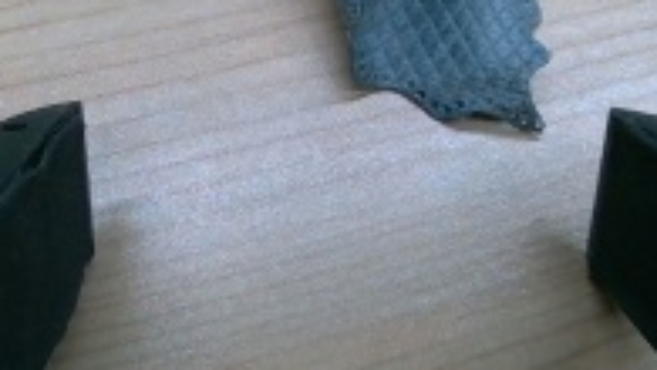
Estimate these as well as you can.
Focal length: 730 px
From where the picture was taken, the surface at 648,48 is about 12.5 centimeters away.
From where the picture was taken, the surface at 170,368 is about 9.8 centimeters away.
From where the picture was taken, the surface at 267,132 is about 11.3 centimeters away.
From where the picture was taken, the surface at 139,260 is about 10.4 centimeters away.
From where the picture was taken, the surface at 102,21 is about 12.0 centimeters away.
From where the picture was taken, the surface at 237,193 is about 10.9 centimeters away.
